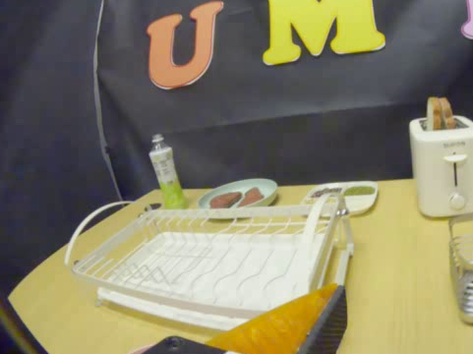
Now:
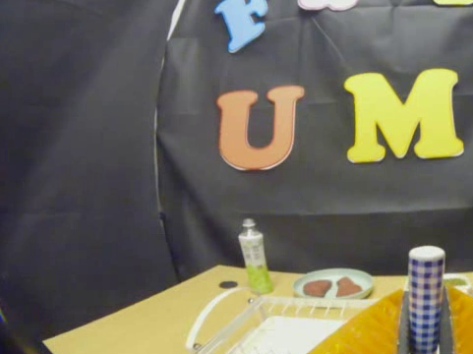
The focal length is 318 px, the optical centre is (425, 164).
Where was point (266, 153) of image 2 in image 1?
[189, 69]
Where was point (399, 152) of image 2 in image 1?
[315, 50]
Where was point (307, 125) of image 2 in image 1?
[225, 35]
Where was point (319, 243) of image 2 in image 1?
[236, 154]
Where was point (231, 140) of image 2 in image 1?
[158, 62]
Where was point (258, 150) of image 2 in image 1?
[181, 67]
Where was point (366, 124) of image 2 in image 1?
[280, 25]
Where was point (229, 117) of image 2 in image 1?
[157, 42]
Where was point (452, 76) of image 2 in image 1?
out of view
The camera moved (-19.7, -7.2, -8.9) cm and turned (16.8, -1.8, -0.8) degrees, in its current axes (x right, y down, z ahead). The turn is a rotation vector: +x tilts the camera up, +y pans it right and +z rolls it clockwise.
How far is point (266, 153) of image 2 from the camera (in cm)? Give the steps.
Same point in image 1: (189, 69)
Lens distortion: too large to triangulate
Estimated depth ≈ 89.2 cm
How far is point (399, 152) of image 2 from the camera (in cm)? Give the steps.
Same point in image 1: (315, 50)
Lens distortion: too large to triangulate
Estimated depth ≈ 92.4 cm
